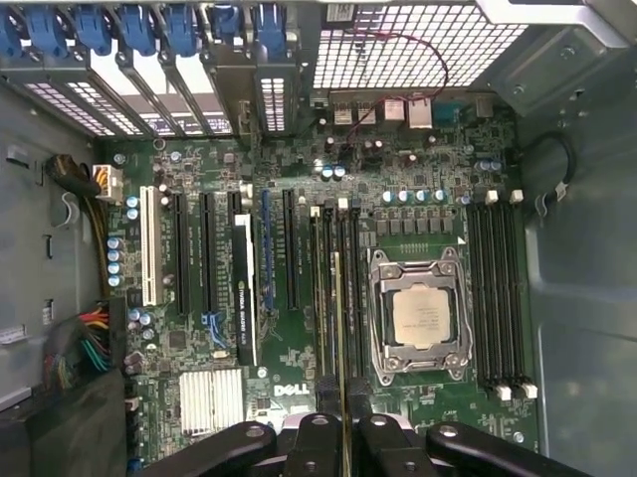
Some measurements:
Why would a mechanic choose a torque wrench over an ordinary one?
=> A torque wrench lets the mechanic tighten a bolt to a specified torque, which helps avoid leaving it too loose or too tight.
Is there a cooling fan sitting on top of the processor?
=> No, the top of the processor is uncovered.
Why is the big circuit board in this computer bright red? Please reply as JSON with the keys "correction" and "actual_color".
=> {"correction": "The circuit board is not red.", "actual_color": "green"}
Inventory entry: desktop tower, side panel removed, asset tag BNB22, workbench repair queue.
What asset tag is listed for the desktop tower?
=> The desktop tower's asset tag is BNB22.
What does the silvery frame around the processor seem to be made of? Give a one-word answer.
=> Metal
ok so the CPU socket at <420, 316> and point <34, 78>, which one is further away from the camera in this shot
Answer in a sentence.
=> It would be the CPU socket at <420, 316>.
